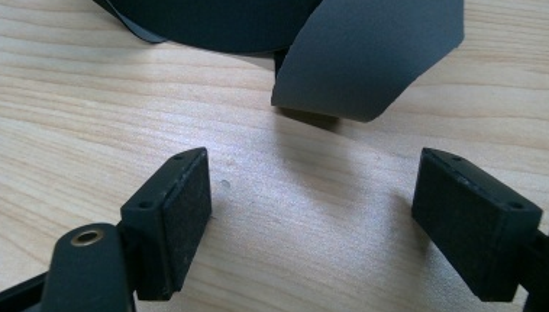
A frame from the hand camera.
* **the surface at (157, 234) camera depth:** 0.063 meters
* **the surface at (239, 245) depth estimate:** 0.100 meters
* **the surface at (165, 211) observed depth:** 0.063 meters
